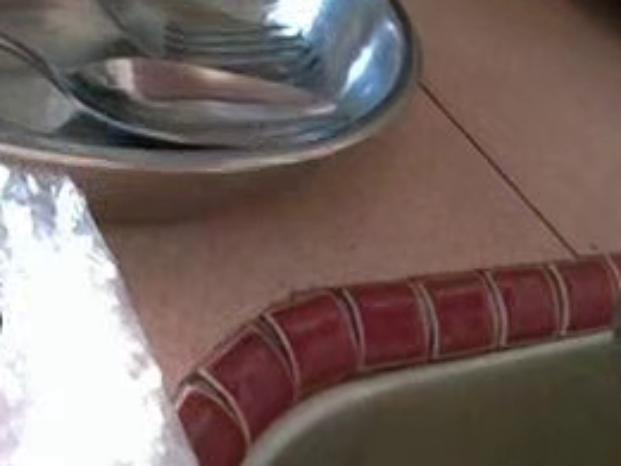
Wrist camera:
greater camera distance (the fork at (189, 43), pixel (10, 222)) ... fork at (189, 43)
greater camera distance (pixel (141, 67), pixel (72, 364)) ... pixel (141, 67)
greater camera distance (the spoon at (189, 115), pixel (108, 158)) ... spoon at (189, 115)
greater camera distance (pixel (24, 350), pixel (270, 410)) ... pixel (270, 410)
